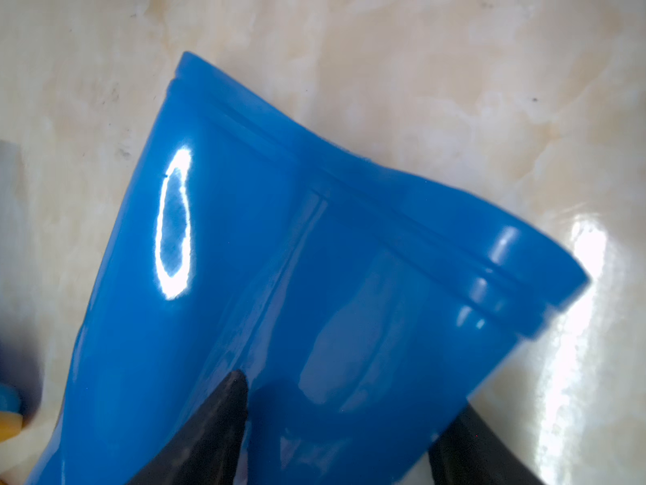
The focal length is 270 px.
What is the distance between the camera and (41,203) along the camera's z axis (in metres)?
0.226

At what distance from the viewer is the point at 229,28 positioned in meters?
0.136

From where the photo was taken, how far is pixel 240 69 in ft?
0.435

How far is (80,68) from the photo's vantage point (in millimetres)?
202

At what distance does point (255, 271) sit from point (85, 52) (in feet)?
0.740

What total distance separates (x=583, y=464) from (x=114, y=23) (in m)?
0.314

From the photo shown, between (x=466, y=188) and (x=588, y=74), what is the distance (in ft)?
0.146

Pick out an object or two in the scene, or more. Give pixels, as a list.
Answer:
- blue boot (317, 293)

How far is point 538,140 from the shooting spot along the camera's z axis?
0.270 feet

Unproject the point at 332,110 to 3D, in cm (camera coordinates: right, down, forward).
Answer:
(0.4, -5.2, 11.1)

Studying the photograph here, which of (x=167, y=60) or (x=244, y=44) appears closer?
(x=244, y=44)

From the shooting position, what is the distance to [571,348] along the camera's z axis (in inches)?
3.12

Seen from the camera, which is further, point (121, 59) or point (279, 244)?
point (121, 59)

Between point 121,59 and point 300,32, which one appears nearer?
point 300,32

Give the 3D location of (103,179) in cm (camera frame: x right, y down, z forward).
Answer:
(-14.8, -4.0, 18.5)

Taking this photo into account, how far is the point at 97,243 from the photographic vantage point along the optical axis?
0.617ft

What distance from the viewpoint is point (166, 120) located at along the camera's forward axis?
0.117 meters

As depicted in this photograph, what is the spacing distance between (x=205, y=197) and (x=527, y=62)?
124mm
